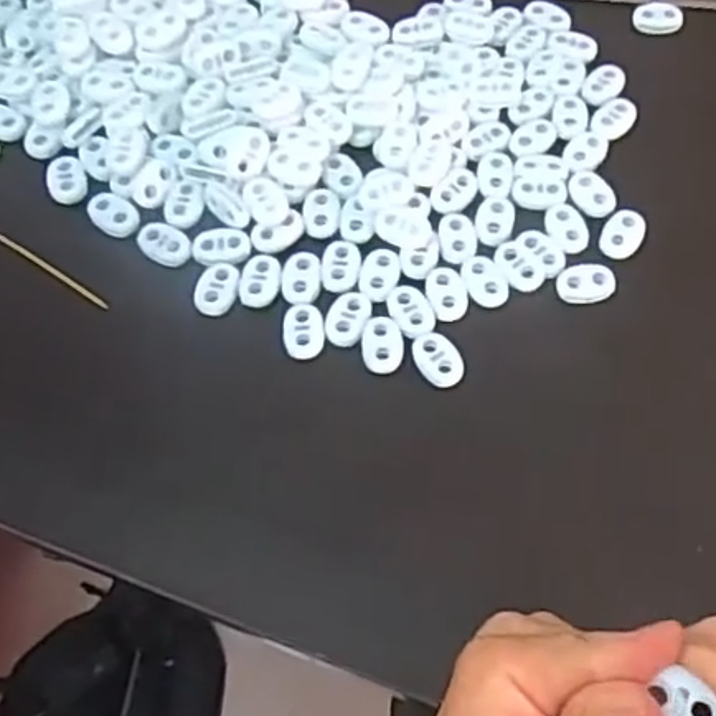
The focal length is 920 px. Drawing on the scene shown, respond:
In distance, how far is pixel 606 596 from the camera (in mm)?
316

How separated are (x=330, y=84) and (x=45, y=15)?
5.39 inches

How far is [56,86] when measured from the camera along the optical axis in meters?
0.408

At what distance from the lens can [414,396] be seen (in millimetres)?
341

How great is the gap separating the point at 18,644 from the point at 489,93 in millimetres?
937

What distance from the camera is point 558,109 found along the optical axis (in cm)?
39.4

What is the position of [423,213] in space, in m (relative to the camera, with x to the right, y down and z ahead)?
(0.026, -0.058, 0.370)

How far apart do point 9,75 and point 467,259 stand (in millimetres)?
218

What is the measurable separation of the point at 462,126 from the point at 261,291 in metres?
0.112

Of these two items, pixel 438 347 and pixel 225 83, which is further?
pixel 225 83

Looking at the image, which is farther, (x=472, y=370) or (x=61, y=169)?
(x=61, y=169)

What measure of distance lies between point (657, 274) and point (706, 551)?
0.359 ft

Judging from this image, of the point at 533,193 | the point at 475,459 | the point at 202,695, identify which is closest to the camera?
the point at 475,459

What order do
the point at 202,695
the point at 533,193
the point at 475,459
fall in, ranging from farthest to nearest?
the point at 202,695
the point at 533,193
the point at 475,459

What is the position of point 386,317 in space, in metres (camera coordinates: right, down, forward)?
(0.011, -0.015, 0.351)

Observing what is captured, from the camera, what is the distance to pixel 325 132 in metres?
0.387

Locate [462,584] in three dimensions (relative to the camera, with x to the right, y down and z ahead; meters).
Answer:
(0.037, 0.079, 0.321)

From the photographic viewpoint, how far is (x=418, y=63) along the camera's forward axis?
1.315 feet

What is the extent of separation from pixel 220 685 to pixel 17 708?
20.9cm

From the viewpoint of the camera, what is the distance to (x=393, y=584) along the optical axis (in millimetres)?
322

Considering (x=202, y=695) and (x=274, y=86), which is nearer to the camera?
(x=274, y=86)

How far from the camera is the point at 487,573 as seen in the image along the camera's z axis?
1.055 ft

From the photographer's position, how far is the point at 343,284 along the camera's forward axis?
360 mm
